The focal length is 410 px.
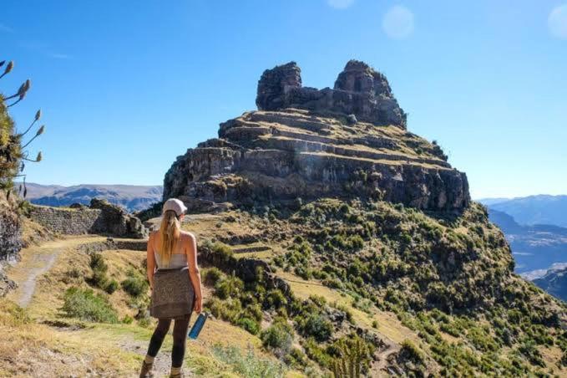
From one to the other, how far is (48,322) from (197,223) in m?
30.5

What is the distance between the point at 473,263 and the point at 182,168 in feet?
145

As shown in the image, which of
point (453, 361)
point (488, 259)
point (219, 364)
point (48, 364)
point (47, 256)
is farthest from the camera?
point (488, 259)

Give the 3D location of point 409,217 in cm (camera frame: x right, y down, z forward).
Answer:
(1880, 417, 6128)

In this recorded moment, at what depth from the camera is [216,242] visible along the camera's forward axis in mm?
34000

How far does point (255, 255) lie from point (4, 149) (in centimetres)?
3303

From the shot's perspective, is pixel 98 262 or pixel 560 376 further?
pixel 560 376

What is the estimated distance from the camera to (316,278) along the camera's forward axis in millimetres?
41906

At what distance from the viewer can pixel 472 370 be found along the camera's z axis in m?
34.6

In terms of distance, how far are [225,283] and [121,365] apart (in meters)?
19.8

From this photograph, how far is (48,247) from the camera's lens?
2223 cm

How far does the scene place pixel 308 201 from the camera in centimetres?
5594

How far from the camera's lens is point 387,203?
6222 cm

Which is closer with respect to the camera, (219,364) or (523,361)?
(219,364)

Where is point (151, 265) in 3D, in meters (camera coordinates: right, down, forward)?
(-1.94, 1.12, 6.05)

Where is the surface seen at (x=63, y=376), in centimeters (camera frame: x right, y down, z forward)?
(-339, 288, 631)

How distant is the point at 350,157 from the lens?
208 ft

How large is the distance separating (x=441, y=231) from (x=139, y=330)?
5688 centimetres

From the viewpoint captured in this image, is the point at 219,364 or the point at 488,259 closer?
the point at 219,364

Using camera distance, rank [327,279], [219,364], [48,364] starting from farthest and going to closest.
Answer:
[327,279] > [219,364] > [48,364]

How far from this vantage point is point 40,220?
2533cm

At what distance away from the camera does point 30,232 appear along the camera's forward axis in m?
22.7

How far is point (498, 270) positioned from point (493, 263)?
1408mm
